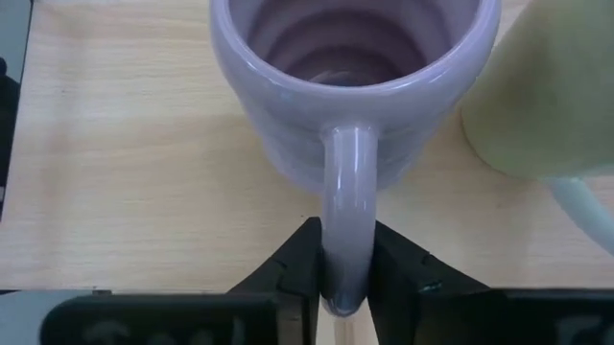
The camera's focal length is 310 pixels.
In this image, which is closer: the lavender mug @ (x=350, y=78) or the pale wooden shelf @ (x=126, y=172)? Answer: the lavender mug
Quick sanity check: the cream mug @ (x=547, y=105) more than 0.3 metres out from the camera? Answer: no
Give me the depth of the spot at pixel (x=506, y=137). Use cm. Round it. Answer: about 15 centimetres
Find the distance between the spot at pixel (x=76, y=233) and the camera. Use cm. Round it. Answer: about 19 centimetres
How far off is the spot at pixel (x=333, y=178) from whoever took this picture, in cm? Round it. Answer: about 8 centimetres
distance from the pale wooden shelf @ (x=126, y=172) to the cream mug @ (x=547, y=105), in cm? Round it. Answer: about 22 centimetres
